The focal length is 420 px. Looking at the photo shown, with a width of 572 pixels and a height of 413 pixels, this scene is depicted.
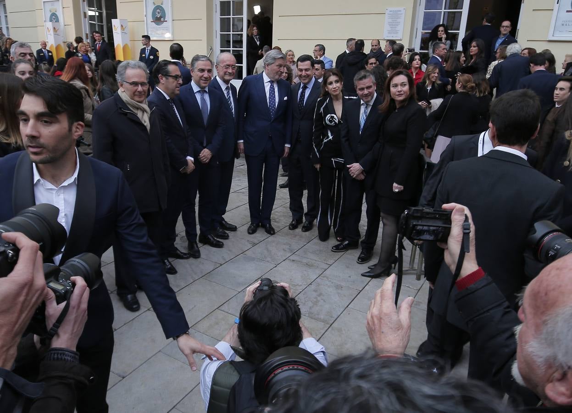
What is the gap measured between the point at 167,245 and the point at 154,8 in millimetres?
9715

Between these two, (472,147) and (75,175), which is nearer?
(75,175)

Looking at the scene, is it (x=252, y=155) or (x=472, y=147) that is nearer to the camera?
(x=472, y=147)

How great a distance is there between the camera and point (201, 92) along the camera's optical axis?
173 inches

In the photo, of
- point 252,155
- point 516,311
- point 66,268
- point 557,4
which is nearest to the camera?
point 66,268

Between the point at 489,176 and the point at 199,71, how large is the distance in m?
3.16

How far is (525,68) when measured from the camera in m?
6.34

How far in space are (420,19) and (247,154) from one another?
5.92 metres

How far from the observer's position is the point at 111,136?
3234 mm

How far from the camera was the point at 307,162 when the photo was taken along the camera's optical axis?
16.5ft

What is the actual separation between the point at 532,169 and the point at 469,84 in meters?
3.43

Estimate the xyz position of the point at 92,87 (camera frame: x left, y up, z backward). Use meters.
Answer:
(2.96, 1.82, -6.38)

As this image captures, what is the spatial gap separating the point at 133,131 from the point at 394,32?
7075 millimetres

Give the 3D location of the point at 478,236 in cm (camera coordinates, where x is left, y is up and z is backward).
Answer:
(-101, -16, -219)

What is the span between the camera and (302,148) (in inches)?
196

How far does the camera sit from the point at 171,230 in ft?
13.8

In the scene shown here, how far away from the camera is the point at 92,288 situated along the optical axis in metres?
1.41

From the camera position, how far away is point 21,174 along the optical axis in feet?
5.54

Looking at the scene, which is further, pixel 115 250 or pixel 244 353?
pixel 115 250

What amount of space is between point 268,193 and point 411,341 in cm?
248

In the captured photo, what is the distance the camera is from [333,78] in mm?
4422

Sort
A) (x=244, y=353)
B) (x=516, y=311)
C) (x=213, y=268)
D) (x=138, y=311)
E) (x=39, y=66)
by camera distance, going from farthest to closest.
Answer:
(x=39, y=66) > (x=213, y=268) > (x=138, y=311) > (x=516, y=311) > (x=244, y=353)

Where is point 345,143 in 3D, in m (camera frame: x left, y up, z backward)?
(-0.62, 0.66, -4.34)
